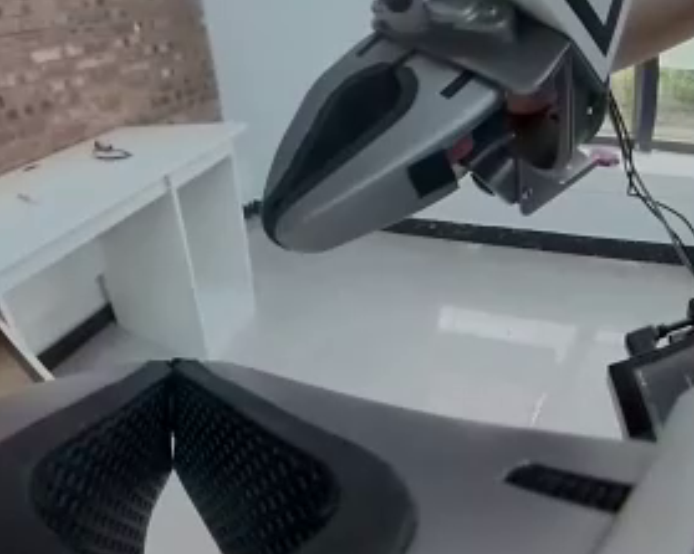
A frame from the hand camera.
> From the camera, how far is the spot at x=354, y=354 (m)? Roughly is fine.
1.38 m
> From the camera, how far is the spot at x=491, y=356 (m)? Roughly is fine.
1.40 m
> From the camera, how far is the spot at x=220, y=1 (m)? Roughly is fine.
1.51 m
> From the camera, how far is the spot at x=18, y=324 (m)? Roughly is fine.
0.94 m
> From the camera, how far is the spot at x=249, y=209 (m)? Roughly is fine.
2.16 m
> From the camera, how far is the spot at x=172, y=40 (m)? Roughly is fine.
1.39 m
